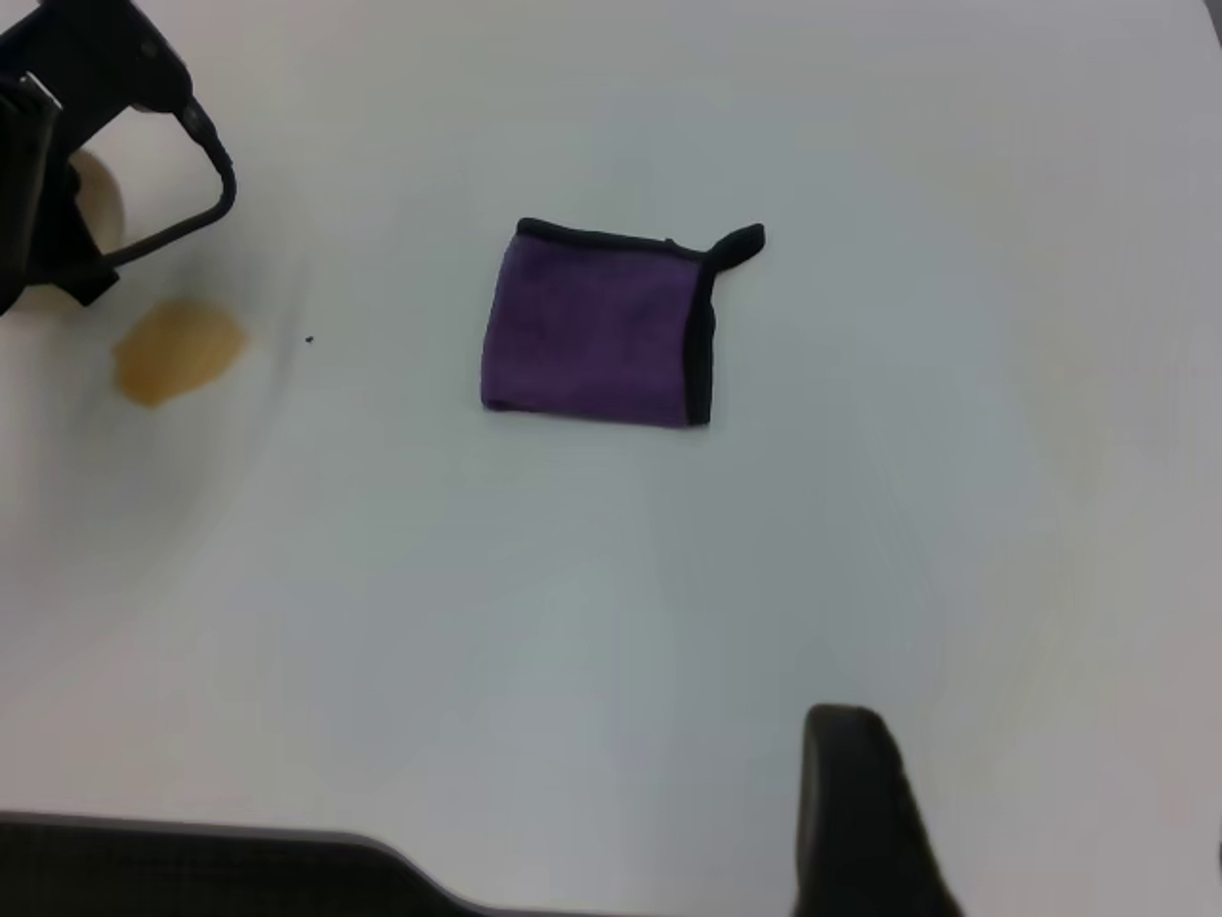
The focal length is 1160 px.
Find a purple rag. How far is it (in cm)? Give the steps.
Position in the image: (600, 325)
Edge pixels: (494, 304), (714, 326)
Size in pixels = √((714 - 494)² + (326 - 304)²) = 221 px
Real size ≈ 11.3 cm
Distance from the camera = focal length × real size / size in pixels = 1160 × 11.3 / 221 = 59.3 cm
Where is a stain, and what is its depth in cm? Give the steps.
Position in the image: (180, 348)
Edge pixels: (129, 398), (218, 309)
Size in pixels = √((218 - 129)² + (398 - 309)²) = 126 px
Real size ≈ 6.5 cm
Distance from the camera = focal length × real size / size in pixels = 1160 × 6.5 / 126 = 59.8 cm
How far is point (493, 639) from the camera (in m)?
0.510
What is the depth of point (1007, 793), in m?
0.475
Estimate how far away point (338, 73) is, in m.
0.702
